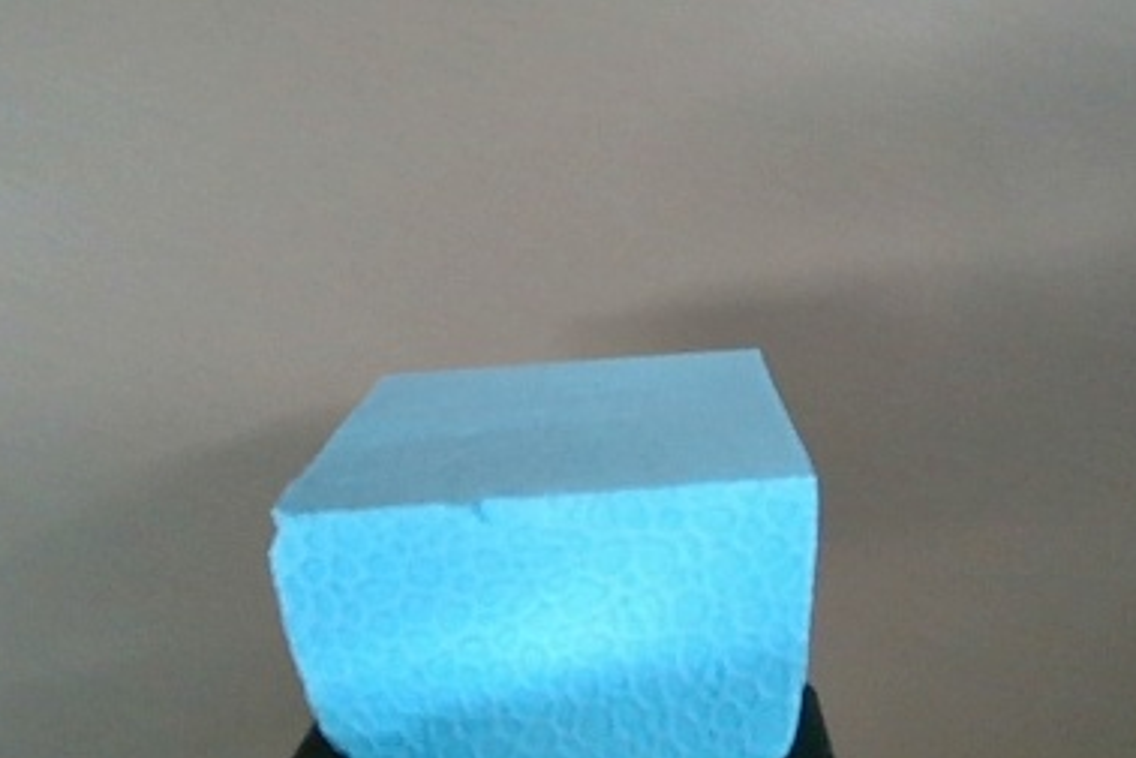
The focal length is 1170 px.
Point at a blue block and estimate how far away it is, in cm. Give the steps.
Location: (542, 566)
Edges: (303, 681), (804, 645)
Span in pixels = √((804 - 303)² + (681 - 645)²) = 502 px
Physical span ≈ 5.6 cm
Distance from the camera = focal length × physical span / span in pixels = 1170 × 5.6 / 502 = 13.1 cm
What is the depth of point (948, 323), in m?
0.26
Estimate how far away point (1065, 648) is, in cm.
26.8
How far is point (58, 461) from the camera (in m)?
0.24
